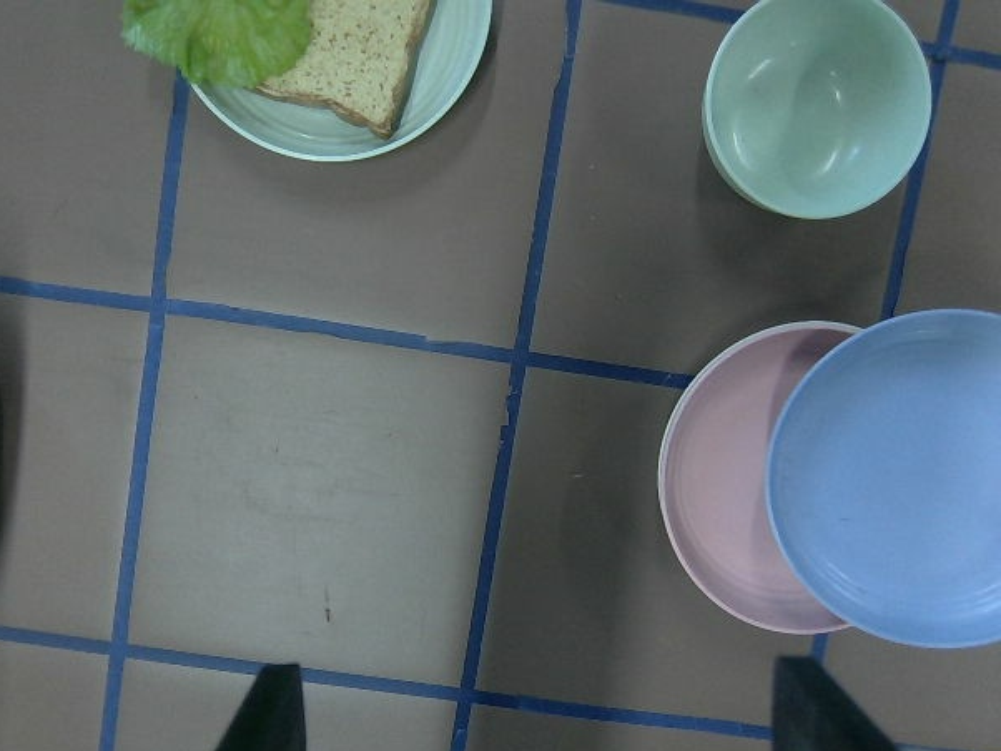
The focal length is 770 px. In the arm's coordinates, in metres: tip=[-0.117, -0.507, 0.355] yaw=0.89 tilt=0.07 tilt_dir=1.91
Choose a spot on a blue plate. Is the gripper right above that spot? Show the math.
Blue plate: pixel (885, 452)
Where the gripper would land: (476, 458)
Error right in the image ≈ 0.264 m
Error up in the image ≈ 0.001 m
Image right, in the arm's axes = (cos(yaw), sin(yaw)) = (cos(0.89), sin(0.89)) = (0.629, 0.777)
Image up, in the arm's axes = (-sin(yaw), cos(yaw)) = (-0.777, 0.629)
Move = error right * image right + error up * image up = 0.264 * (0.629, 0.777) + 0.001 * (-0.777, 0.629) = (0.165, 0.206) m
Target = tip + move = (-0.117, -0.507) + (0.165, 0.206) = (0.048, -0.301) m
Distance to move = sqrt(0.165^2 + 0.206^2) = 0.264 m
Lined up (within 0.02 m)? 0.264 >= 0.02, so no
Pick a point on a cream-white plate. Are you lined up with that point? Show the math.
Cream-white plate: pixel (311, 133)
Where the gripper would land: (476, 458)
Error right in the image ≈ -0.102 m
Error up in the image ≈ 0.215 m
Image right, in the arm's axes = (cos(yaw), sin(yaw)) = (cos(0.89), sin(0.89)) = (0.629, 0.777)
Image up, in the arm's axes = (-sin(yaw), cos(yaw)) = (-0.777, 0.629)
Move = error right * image right + error up * image up = -0.102 * (0.629, 0.777) + 0.215 * (-0.777, 0.629) = (-0.231, 0.056) m
Target = tip + move = (-0.117, -0.507) + (-0.231, 0.056) = (-0.348, -0.451) m
Distance to move = sqrt((-0.231)^2 + 0.056^2) = 0.238 m
Lined up (within 0.02 m)? 0.238 >= 0.02, so no
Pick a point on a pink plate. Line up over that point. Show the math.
Pink plate: pixel (714, 447)
Where the gripper would land: (476, 458)
Error right in the image ≈ 0.161 m
Error up in the image ≈ 0.004 m
Image right, in the arm's axes = (cos(yaw), sin(yaw)) = (cos(0.89), sin(0.89)) = (0.629, 0.777)
Image up, in the arm's axes = (-sin(yaw), cos(yaw)) = (-0.777, 0.629)
Move = error right * image right + error up * image up = 0.161 * (0.629, 0.777) + 0.004 * (-0.777, 0.629) = (0.098, 0.128) m
Target = tip + move = (-0.117, -0.507) + (0.098, 0.128) = (-0.019, -0.379) m
Distance to move = sqrt(0.098^2 + 0.128^2) = 0.161 m
Lined up before the move (within 0.02 m)? 0.161 >= 0.02, so no
